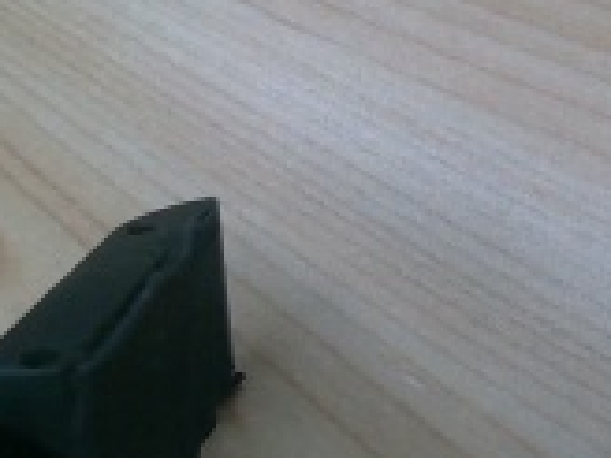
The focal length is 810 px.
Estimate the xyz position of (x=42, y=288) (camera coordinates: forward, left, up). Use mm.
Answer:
(119, 35, -8)

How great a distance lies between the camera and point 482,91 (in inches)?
4.81

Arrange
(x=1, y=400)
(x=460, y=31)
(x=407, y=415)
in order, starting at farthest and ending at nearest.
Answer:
(x=460, y=31), (x=407, y=415), (x=1, y=400)

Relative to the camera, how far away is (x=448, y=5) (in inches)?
5.14

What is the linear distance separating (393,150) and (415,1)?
0.029 metres

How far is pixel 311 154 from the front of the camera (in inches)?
4.80

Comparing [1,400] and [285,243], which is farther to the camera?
[285,243]

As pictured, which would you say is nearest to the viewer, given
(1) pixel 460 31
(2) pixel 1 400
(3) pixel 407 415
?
(2) pixel 1 400

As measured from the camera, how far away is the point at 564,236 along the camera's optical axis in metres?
0.110

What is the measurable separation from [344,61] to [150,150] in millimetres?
32

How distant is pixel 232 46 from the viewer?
133mm

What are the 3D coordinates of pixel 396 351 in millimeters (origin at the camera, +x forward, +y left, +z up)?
(107, -12, -16)

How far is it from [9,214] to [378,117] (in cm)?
5.5

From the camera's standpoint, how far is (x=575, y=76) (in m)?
0.121

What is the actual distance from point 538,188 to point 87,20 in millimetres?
79

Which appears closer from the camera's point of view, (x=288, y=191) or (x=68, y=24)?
(x=288, y=191)

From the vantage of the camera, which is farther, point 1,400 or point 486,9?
point 486,9

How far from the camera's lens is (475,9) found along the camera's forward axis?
0.425 feet

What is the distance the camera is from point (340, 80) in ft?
0.418

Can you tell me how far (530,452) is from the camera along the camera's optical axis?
0.098 metres

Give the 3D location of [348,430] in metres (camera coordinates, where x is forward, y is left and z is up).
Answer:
(0.104, -0.006, -0.025)

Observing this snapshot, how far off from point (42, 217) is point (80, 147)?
0.012 m

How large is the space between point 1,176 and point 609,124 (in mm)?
91
